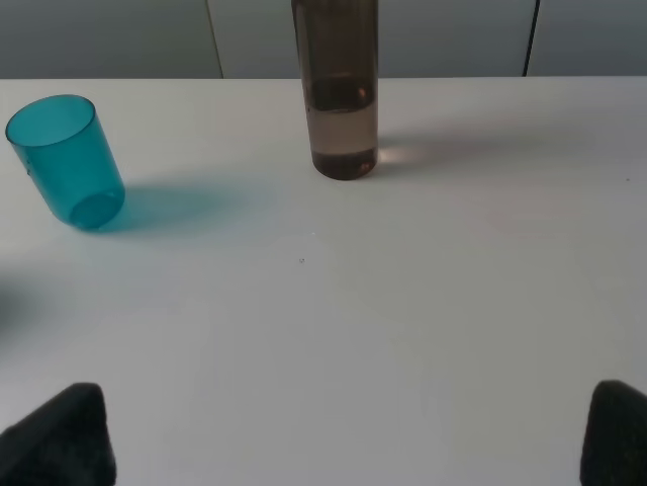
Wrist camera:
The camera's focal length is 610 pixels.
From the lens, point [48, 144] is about 0.513 metres away.
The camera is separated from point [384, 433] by 0.393 metres.
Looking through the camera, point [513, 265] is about 0.486 metres away.
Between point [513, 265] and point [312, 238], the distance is 0.162 metres.
